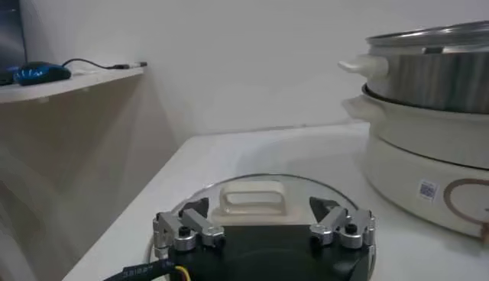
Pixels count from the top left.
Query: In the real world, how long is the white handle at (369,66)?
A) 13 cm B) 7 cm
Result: B
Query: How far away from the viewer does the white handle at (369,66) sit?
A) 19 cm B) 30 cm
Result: B
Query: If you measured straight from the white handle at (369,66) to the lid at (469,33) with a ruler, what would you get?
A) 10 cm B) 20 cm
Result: A
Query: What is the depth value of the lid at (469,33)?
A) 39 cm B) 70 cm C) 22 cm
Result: C
